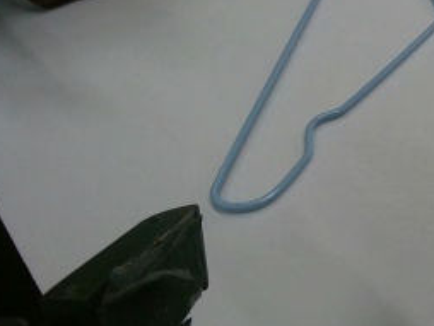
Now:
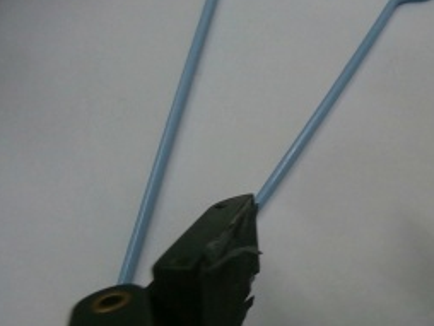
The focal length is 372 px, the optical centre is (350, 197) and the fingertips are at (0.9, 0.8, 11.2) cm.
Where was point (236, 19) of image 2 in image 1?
[331, 15]
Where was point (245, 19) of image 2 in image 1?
[337, 16]
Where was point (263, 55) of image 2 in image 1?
[349, 36]
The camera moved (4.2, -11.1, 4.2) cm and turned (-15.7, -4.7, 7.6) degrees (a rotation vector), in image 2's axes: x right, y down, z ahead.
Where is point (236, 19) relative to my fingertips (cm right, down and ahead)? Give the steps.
In image 1: (331, 15)
Lens distortion: small
With the camera's turn undone = (331, 15) rotated by (15.7, 4.7, -7.6) degrees = (325, -131)
Shift in y = -131 - 19 = -150 px
Pixels from centre = -131 - 197 = -328 px
Depth = (focal length * move down - pixels from centre * move ahead) / shift = (372 * (-11.1) - (-328) * 4.2) / (-150) = (-4129.2 - (-1377.6)) / (-150) = -2751.6 / (-150) = 18.3 cm
Right of the camera = (x - centre x) * depth / focal length = (236 - 350) * 18.3 / 372 = -5.6 cm
Down from the camera = (y - centre y) * depth / focal length = (19 - 197) * 18.3 / 372 = -8.8 cm
From the fingertips = (right, down, depth) - fingertips = (-5.6, -8.8, 18.3) - (0.9, 0.8, 11.2) = (-6.5, -9.6, 7.1) cm
Between the fingers? no
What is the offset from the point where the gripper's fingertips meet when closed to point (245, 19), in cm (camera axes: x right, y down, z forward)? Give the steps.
In image 1: (337, 16)
Lens distortion: small
With the camera's turn undone = (337, 16) rotated by (15.7, 4.7, -7.6) degrees = (332, -131)
Shift in y = -131 - 19 = -150 px
Pixels from centre = -131 - 197 = -328 px
Depth = (focal length * move down - pixels from centre * move ahead) / shift = (372 * (-11.1) - (-328) * 4.2) / (-150) = (-4129.2 - (-1377.6)) / (-150) = -2751.6 / (-150) = 18.3 cm
Right of the camera = (x - centre x) * depth / focal length = (245 - 350) * 18.3 / 372 = -5.2 cm
Down from the camera = (y - centre y) * depth / focal length = (19 - 197) * 18.3 / 372 = -8.8 cm
From the fingertips = (right, down, depth) - fingertips = (-5.2, -8.8, 18.3) - (0.9, 0.8, 11.2) = (-6.1, -9.6, 7.1) cm
Between the fingers? no
